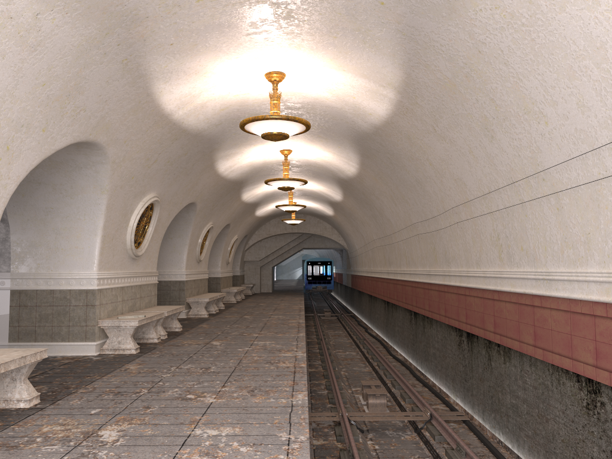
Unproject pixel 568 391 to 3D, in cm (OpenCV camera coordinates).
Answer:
(257, 159, 518)

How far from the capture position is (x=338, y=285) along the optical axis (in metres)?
38.6

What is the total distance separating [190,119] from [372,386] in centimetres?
552

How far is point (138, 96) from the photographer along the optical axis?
6605 millimetres

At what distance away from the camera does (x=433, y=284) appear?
1010cm

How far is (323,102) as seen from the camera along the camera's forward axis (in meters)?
8.55

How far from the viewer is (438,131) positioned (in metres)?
6.97

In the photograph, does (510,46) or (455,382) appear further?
(455,382)

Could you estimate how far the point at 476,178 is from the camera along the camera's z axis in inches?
266

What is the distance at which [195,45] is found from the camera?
6146mm

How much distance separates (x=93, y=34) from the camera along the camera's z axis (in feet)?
16.3

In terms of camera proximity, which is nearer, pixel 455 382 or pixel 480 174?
pixel 480 174

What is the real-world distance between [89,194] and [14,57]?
3.47 m

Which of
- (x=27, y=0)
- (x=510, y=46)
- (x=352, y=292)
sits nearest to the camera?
(x=27, y=0)

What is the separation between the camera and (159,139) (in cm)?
819

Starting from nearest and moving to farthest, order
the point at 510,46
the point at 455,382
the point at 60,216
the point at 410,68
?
the point at 510,46 → the point at 410,68 → the point at 60,216 → the point at 455,382

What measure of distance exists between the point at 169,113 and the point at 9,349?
3.91 metres

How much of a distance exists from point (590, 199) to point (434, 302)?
5.82m

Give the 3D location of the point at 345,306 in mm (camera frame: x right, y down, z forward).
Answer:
(2354, 4549, 31397)

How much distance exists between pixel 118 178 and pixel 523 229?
5.60 metres

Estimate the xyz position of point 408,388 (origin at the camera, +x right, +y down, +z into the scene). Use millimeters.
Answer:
(1823, 2822, 9427)

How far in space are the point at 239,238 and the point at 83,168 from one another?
15.7 meters
